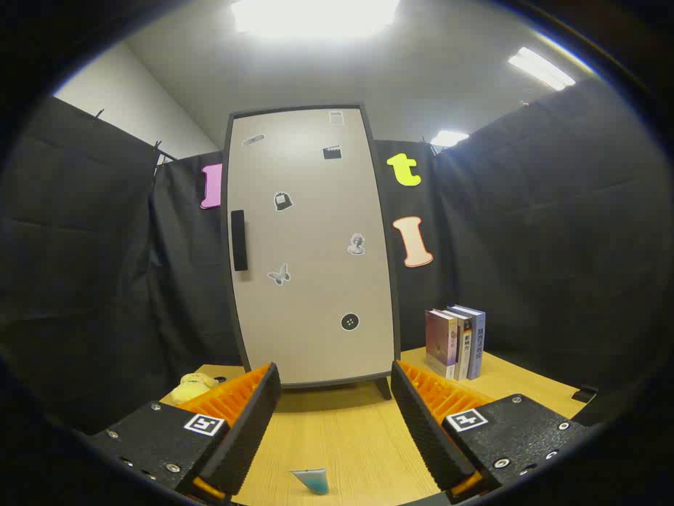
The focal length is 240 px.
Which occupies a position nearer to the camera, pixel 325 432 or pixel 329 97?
pixel 325 432

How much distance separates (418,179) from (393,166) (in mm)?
192

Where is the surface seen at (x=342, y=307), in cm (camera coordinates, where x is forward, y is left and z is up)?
(46.7, -1.1, -12.4)

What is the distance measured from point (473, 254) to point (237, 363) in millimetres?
1363

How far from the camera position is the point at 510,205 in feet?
2.955

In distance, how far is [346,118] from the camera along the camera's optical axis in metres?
0.510

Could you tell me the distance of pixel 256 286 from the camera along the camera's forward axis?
444 millimetres

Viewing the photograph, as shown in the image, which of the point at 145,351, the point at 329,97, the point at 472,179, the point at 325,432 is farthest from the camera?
the point at 329,97

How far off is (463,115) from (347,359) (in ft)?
10.440

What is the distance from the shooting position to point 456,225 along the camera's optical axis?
1.249 m

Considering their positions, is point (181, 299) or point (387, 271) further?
point (181, 299)

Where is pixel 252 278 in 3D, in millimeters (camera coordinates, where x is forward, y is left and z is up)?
(444, 166, -57)

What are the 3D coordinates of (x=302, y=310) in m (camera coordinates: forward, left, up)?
(0.451, 0.068, -0.128)

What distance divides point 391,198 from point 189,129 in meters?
2.198

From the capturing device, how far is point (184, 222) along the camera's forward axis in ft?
3.570

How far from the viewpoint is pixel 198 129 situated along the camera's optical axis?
200.0cm

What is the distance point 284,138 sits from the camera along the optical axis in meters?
0.480

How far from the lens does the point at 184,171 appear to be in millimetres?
1160

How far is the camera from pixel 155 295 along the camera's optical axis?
2.970 ft

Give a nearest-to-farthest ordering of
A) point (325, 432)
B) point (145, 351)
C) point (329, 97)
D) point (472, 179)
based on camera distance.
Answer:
point (325, 432)
point (145, 351)
point (472, 179)
point (329, 97)

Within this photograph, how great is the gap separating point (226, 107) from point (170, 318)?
2.341m

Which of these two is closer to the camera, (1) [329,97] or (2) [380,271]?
(2) [380,271]

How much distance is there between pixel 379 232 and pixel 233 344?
36.88 inches
